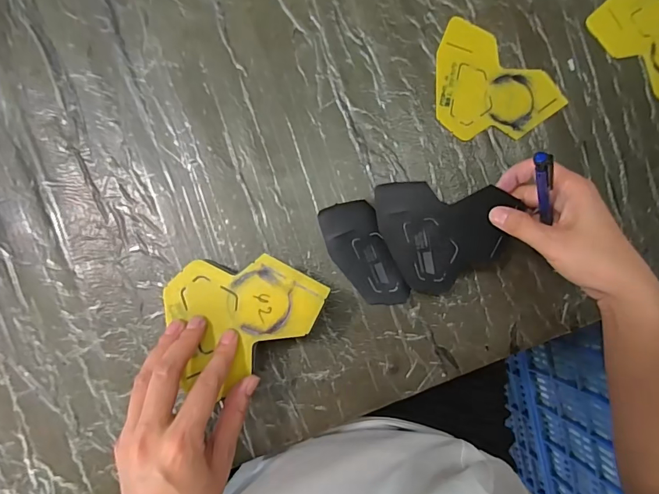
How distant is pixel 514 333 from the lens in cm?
38.1

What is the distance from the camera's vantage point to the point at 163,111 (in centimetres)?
39.2

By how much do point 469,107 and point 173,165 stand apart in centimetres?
27.5

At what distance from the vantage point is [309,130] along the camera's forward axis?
39.3 centimetres

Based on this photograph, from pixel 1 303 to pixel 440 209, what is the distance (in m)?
0.371

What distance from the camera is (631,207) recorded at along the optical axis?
0.396m

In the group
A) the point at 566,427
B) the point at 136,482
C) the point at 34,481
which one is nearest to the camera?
the point at 136,482

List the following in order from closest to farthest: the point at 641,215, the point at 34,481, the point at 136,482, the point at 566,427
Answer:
the point at 136,482 → the point at 34,481 → the point at 641,215 → the point at 566,427

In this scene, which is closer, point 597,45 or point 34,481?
point 34,481

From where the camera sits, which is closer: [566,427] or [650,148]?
[650,148]

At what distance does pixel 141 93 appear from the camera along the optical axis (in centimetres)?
39.1

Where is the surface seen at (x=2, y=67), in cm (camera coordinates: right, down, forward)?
(-26.4, -14.5, 38.6)

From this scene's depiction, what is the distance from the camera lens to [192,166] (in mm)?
390

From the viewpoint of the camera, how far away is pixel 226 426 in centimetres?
30.4

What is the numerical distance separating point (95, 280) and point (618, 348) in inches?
17.00

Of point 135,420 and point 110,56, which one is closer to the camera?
point 135,420

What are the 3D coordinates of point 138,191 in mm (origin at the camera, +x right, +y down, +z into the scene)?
(-161, -45, 385)

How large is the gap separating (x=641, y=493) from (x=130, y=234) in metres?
0.473

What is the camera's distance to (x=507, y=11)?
0.406 m

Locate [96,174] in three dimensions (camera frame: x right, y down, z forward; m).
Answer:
(-0.194, -0.059, 0.383)

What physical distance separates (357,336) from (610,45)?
14.94 inches

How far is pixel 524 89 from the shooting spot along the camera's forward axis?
1.308 feet

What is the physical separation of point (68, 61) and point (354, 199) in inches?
10.42
